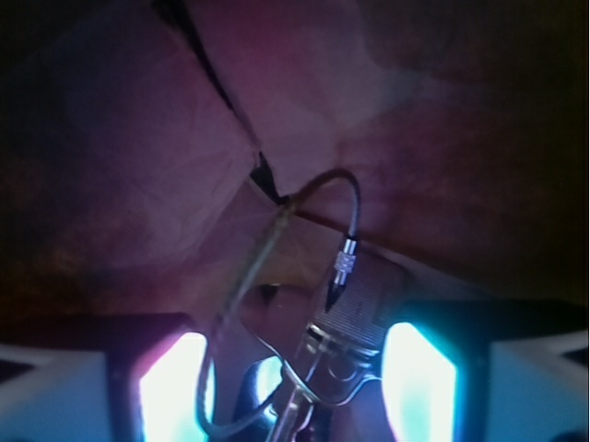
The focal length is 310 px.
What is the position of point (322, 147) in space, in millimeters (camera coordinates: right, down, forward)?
(9, -16, 63)

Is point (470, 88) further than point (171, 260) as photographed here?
No

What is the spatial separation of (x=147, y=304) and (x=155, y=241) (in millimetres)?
18

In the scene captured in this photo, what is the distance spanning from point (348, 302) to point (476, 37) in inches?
2.15

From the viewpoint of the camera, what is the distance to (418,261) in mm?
75

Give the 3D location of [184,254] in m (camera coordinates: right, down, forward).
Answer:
(-0.023, 0.007, 0.072)

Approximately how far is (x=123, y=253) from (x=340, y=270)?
0.157ft

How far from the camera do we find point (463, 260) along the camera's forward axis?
0.072 m

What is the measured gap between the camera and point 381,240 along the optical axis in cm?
7.6

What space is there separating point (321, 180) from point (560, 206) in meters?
0.053

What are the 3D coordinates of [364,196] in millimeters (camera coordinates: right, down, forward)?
(20, -7, 74)

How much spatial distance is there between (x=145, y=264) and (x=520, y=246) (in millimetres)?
85

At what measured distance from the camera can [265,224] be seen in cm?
8.3

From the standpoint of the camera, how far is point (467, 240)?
0.070m

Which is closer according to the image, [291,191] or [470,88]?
[470,88]

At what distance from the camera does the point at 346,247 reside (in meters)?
0.075

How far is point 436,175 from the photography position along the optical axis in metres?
0.066

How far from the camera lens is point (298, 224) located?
8.3cm

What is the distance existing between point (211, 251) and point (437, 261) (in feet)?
0.185

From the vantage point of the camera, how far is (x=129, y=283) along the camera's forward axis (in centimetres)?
6.4

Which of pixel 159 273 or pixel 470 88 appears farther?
pixel 159 273
